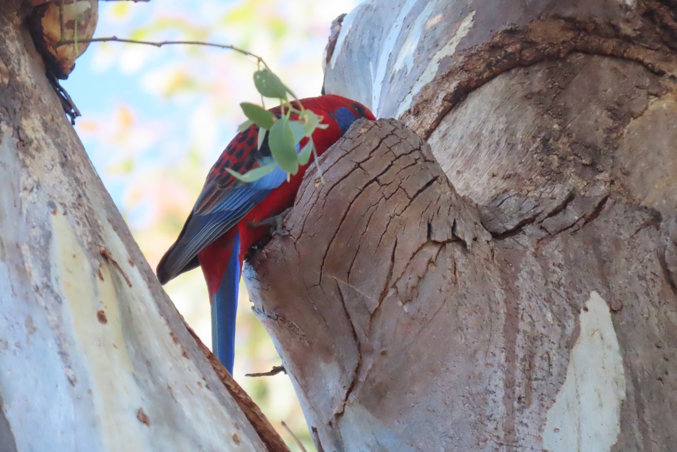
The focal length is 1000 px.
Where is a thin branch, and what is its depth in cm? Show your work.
Pixel: (166, 43)
Edges: (54, 43), (267, 65)
Size in the image = √((267 - 54)² + (65 - 43)²) = 214 px
Actual size ≈ 19.5 cm
Distance from the camera = focal length · actual size / size in the image = 1000 · 19.5 / 214 = 91.1 cm
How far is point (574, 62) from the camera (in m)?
1.159
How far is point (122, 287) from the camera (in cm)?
84.9
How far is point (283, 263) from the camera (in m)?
1.014
